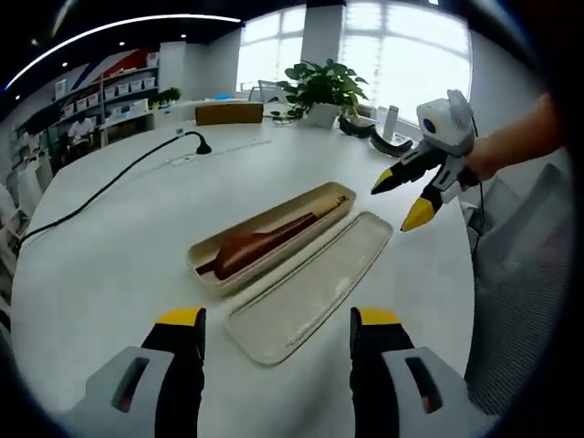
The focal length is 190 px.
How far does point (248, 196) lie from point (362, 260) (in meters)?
0.180

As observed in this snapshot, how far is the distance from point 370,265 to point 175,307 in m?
0.201

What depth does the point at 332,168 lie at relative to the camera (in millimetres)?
411

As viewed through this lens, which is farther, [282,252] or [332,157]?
[332,157]

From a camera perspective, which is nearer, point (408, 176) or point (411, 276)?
point (411, 276)

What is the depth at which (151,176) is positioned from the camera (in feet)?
1.023

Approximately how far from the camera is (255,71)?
3.017m

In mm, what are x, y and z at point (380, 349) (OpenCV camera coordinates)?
(41, 55, 61)

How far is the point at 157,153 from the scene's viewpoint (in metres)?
0.415

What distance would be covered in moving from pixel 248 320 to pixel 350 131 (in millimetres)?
898

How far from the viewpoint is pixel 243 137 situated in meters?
0.558

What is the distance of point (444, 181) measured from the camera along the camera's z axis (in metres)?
0.174

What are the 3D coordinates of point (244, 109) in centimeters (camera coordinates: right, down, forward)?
(-18.0, -48.5, 72.9)

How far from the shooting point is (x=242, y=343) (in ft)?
0.398

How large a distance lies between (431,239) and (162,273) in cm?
36.6

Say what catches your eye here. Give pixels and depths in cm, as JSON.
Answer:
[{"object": "cardboard box", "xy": [228, 113], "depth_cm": 72.4}, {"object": "small microphone", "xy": [203, 148], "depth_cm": 40.5}, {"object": "beige cutlery case", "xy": [274, 235], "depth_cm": 20.0}, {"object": "potted plant", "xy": [321, 91], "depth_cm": 73.5}]

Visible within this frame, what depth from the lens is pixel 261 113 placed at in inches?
29.79

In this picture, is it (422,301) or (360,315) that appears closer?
(360,315)
